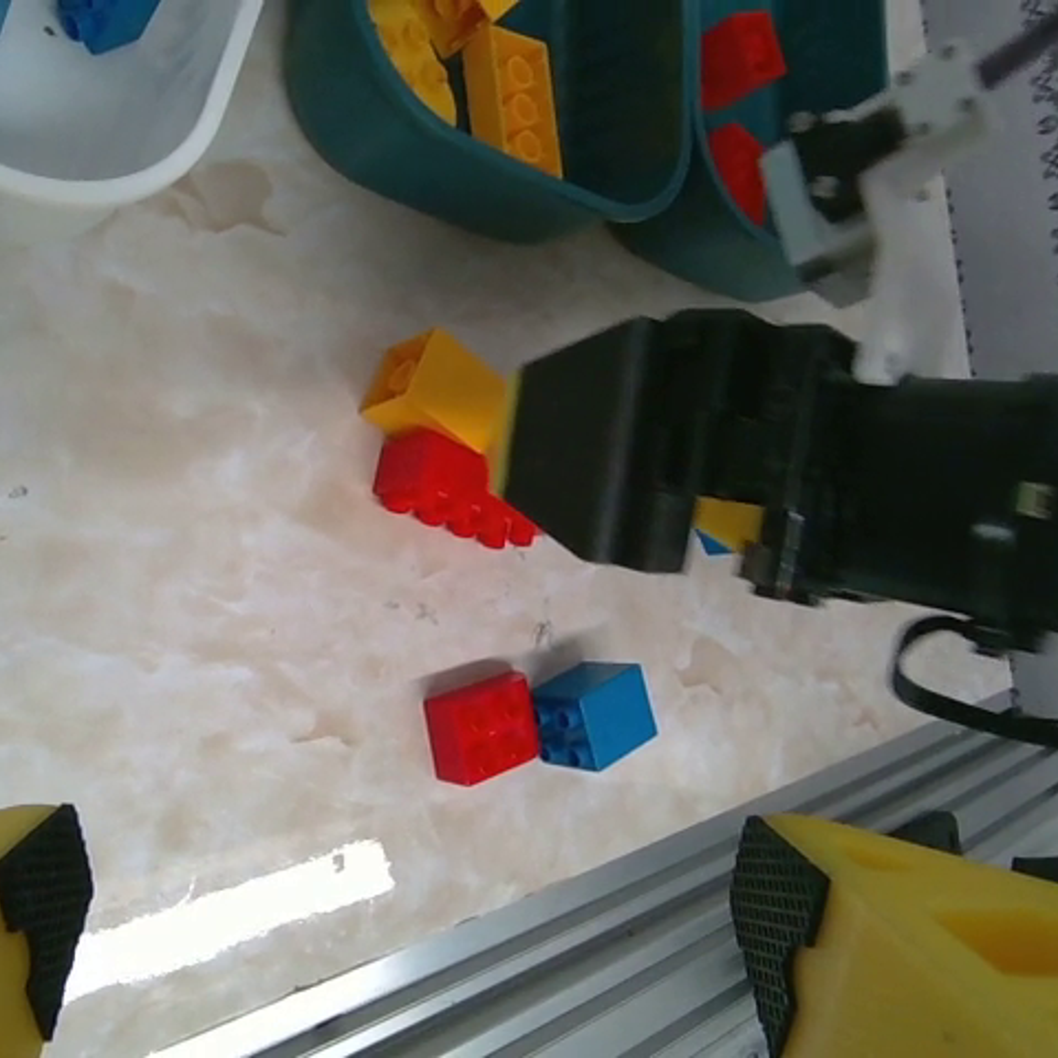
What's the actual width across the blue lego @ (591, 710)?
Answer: 47mm
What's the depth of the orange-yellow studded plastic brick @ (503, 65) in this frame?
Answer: 358mm
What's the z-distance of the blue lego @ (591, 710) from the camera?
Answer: 340mm
